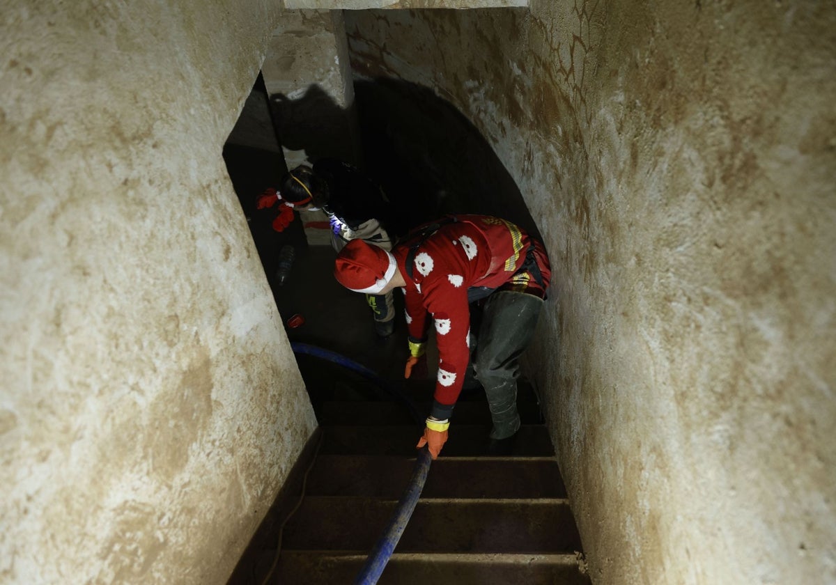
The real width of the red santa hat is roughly 0.24 meters.
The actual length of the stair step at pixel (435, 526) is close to 1.19 meters.
